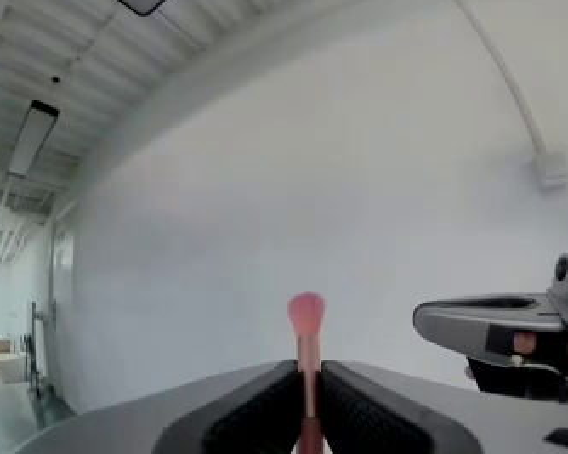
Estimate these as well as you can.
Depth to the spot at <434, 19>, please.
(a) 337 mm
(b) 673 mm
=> b
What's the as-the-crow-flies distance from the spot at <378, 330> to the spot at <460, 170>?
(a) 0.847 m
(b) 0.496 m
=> b
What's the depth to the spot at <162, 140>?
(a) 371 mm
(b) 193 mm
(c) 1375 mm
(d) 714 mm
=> c
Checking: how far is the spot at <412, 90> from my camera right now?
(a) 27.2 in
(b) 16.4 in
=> a
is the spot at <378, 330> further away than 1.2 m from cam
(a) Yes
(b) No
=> b
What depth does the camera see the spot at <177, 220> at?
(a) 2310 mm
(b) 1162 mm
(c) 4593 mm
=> b
